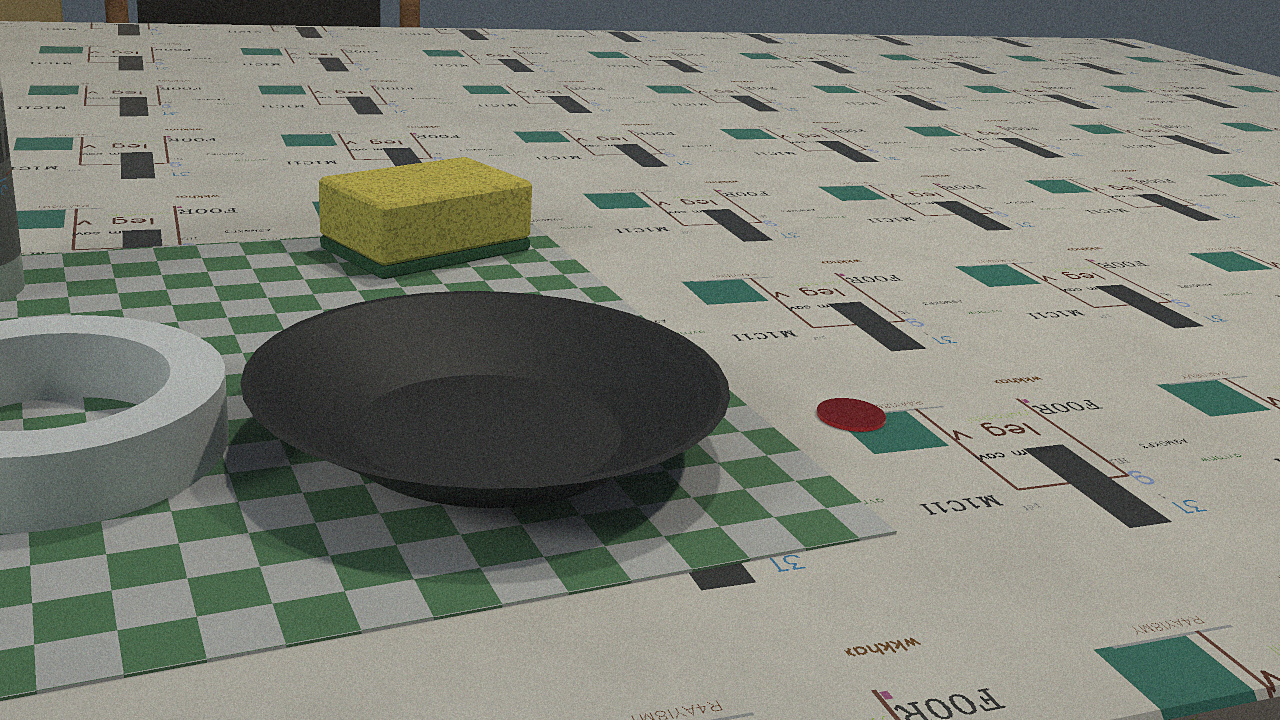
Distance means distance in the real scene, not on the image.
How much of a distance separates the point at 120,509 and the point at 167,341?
8.0cm

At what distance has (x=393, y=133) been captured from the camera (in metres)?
0.84

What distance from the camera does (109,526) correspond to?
37.7 centimetres

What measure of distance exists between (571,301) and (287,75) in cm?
57.4

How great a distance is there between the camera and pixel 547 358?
1.616ft

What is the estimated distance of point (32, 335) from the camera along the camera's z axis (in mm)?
441

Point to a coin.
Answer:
[851,414]

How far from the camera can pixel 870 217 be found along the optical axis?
74.1 centimetres

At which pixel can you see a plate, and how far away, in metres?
[485,394], 0.470 metres

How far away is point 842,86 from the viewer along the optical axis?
1.11 metres

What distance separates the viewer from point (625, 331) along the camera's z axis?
0.49 meters

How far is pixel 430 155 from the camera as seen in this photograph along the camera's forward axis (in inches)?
31.47

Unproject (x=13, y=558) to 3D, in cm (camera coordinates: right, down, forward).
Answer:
(-17.2, 5.5, 35.9)

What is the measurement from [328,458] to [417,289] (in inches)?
8.36

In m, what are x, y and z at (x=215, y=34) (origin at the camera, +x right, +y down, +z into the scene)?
(-0.368, -0.282, 1.130)

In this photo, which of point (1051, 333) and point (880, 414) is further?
point (1051, 333)

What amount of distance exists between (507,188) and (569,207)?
10.2 centimetres

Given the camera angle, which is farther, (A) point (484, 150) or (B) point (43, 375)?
(A) point (484, 150)

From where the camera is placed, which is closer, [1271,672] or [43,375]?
[1271,672]
